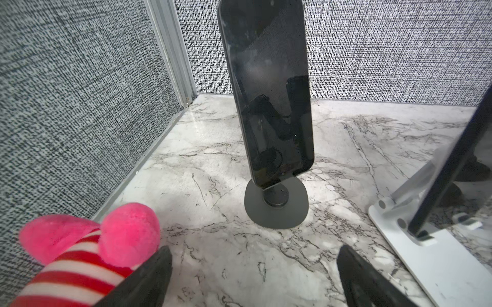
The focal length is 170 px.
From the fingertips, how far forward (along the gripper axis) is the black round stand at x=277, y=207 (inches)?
4.1 in

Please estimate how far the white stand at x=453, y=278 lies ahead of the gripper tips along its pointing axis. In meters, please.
0.029 m

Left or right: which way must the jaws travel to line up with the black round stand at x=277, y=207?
right

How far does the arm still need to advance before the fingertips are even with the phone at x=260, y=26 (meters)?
0.097 m

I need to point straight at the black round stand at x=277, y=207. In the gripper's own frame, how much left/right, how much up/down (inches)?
right by 1.3 in; down by 2.4 in

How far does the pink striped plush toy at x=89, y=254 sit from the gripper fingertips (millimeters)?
120 mm

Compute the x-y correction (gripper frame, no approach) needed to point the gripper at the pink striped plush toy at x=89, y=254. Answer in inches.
left by 4.6 in; down by 1.0 in

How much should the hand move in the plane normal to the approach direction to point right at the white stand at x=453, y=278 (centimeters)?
right by 18.3 cm; down by 7.4 cm

